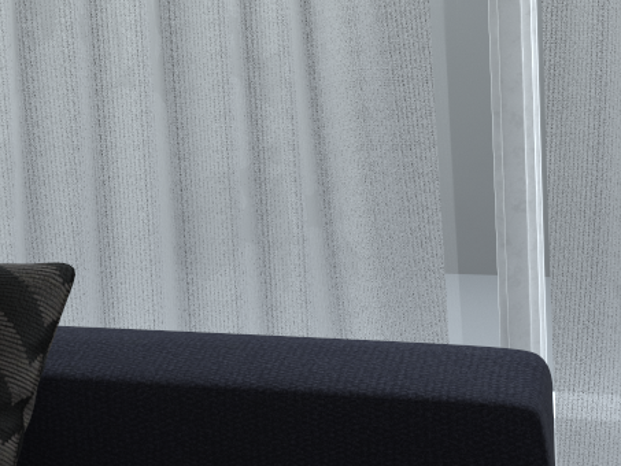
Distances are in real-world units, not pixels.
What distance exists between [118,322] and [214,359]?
0.71m

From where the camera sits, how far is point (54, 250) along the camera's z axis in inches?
88.6

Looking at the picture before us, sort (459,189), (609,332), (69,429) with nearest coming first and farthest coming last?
1. (69,429)
2. (609,332)
3. (459,189)

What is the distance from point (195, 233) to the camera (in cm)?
216

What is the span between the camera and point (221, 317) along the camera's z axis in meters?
2.24

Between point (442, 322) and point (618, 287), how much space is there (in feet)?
1.02

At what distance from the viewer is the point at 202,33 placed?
6.83ft

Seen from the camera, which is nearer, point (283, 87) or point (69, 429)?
point (69, 429)

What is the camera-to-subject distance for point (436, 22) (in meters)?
2.09

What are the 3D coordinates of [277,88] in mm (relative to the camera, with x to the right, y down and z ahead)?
(-56, -249, 2091)

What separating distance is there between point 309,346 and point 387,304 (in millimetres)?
568

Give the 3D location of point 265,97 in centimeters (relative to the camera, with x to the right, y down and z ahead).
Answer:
(-8, -23, 208)

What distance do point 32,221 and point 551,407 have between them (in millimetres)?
1067

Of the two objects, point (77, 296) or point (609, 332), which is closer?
point (609, 332)

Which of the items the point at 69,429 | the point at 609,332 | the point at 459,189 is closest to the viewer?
the point at 69,429

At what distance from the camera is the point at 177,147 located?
6.90ft

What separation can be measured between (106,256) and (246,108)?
39 centimetres

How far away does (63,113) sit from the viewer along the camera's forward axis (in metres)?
2.19

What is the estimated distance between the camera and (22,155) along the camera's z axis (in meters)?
2.18

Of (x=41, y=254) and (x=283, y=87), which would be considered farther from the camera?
(x=41, y=254)

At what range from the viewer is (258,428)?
5.02 feet

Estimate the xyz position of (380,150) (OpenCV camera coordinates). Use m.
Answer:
(0.12, -0.14, 2.08)

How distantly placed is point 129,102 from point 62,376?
72 centimetres
